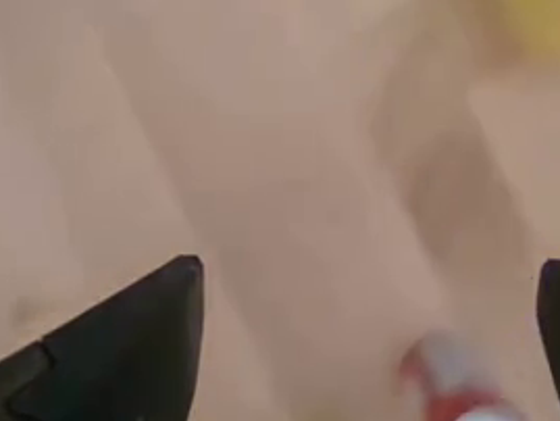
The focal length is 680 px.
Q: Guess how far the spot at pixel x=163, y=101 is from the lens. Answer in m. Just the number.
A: 0.310
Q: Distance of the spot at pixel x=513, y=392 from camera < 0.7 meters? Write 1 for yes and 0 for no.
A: 1
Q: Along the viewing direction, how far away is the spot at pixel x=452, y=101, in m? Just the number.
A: 0.306
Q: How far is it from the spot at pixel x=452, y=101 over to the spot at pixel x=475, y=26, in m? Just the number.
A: 0.036
